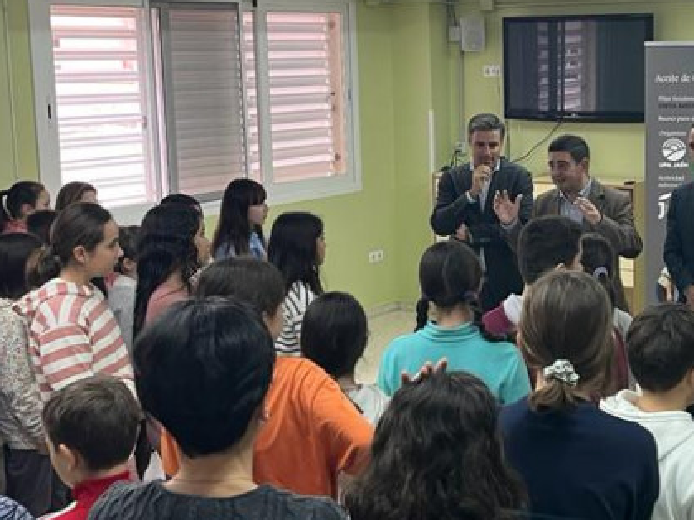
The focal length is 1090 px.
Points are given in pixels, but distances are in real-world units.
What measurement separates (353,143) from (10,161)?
302cm

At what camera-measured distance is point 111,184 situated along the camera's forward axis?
289 inches

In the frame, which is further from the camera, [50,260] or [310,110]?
[310,110]

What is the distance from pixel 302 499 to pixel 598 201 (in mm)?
5902

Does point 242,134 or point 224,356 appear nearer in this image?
point 224,356

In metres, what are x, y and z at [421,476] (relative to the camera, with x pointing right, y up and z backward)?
(0.11, -0.32, -1.64)

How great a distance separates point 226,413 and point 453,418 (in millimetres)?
331

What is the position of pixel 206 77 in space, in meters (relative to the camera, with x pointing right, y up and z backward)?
(-0.96, 1.28, -7.82)

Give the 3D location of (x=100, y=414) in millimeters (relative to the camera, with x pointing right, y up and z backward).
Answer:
(-475, -302, -2276)

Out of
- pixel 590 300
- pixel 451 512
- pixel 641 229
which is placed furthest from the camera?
pixel 641 229

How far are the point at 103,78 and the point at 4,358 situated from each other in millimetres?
3817

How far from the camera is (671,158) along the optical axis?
7.53m

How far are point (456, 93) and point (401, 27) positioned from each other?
2.31ft

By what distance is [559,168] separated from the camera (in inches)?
203

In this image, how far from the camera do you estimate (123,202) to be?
7.40 meters

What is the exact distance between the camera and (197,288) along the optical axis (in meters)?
2.90

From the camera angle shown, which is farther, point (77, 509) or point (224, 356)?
point (77, 509)

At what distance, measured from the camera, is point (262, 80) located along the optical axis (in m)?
8.18

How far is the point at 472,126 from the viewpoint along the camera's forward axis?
549 centimetres

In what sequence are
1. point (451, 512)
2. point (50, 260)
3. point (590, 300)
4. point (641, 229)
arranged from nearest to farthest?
point (451, 512) < point (590, 300) < point (50, 260) < point (641, 229)

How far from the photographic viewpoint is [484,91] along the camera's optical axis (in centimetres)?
889

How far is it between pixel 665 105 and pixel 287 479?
569 cm

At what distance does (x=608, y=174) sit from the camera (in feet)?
27.0
